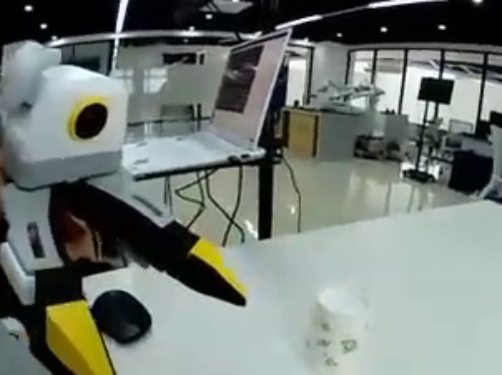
From the camera's view, which side of the black mouse should I push, right or left, to slide it away from the paper cup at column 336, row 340?
Answer:
right
If a pointer moved straight across the picture from left to right, would it pass the paper cup before the black mouse?
Answer:
no
